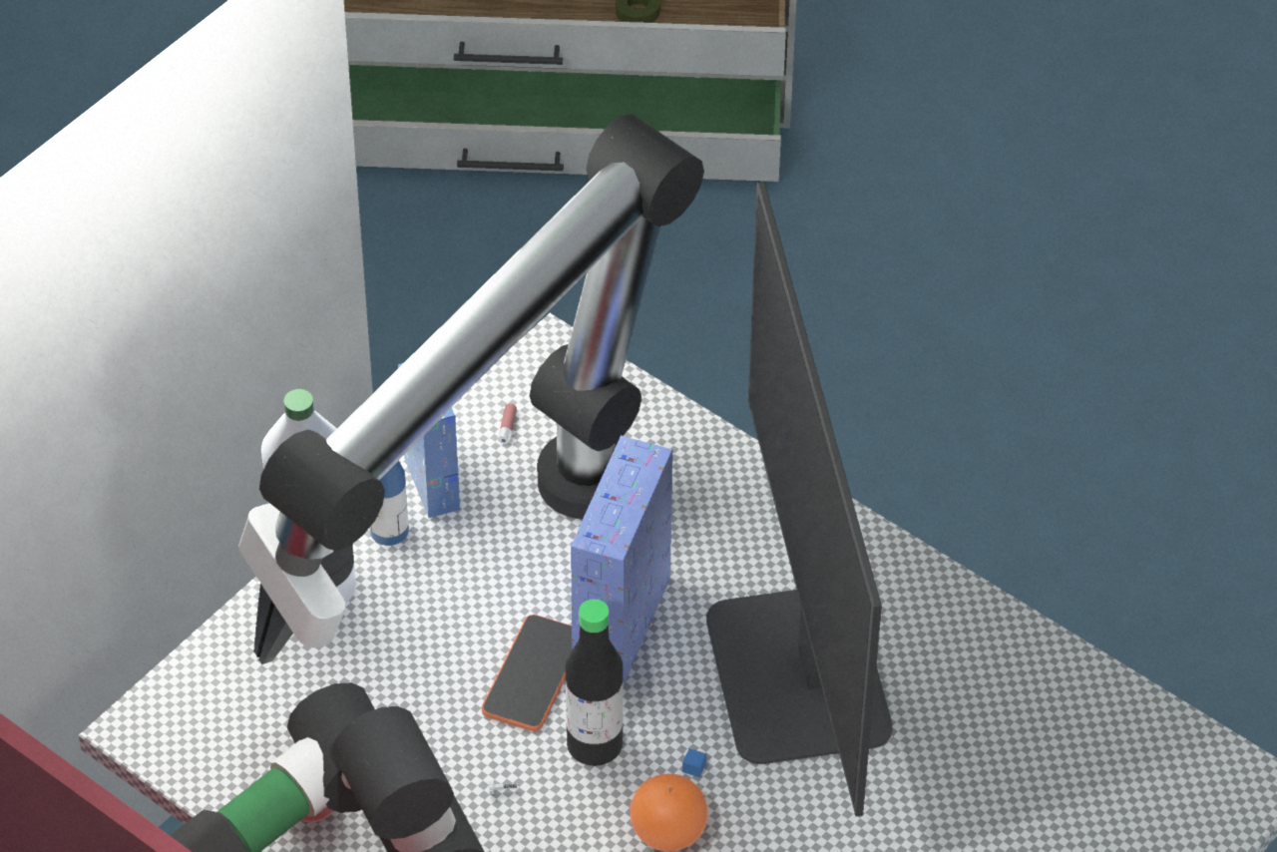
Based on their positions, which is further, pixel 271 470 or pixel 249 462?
pixel 249 462

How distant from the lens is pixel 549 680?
4.06 metres

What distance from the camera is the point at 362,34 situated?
555.1cm

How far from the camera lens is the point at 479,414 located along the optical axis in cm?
431.7

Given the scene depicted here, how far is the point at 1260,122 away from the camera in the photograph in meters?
5.83

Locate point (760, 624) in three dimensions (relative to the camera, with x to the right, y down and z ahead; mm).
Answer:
(133, 216, 4111)

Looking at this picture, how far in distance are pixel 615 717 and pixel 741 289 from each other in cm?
172.9

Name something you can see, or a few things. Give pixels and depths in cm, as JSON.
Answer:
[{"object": "phone", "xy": [530, 674], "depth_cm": 406.6}, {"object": "box", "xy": [626, 545], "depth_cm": 391.0}]

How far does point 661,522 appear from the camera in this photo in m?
4.04

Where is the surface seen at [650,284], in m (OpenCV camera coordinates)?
(0.019, -0.210, 5.597)

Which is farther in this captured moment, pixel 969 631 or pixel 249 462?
pixel 249 462

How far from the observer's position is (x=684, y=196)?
3.96 metres

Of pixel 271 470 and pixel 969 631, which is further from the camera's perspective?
pixel 969 631

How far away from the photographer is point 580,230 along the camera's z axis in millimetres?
3875

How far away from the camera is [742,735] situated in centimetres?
401.4

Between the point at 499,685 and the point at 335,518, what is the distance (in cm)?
45.1

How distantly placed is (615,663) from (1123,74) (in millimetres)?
2289

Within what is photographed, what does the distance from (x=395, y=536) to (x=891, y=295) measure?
62.10 inches
